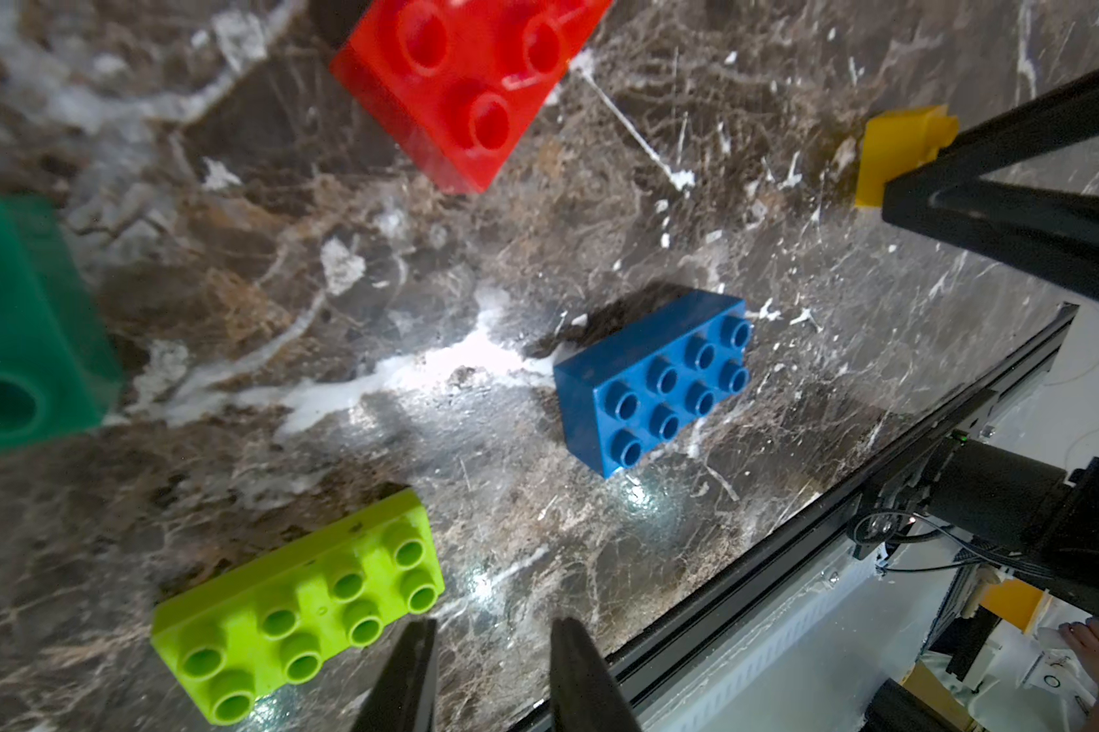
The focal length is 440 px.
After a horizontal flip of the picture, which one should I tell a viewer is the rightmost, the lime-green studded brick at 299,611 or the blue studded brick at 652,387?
the lime-green studded brick

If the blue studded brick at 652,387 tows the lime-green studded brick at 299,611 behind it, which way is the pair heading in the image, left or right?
right

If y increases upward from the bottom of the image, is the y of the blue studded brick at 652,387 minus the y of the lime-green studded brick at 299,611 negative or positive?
positive

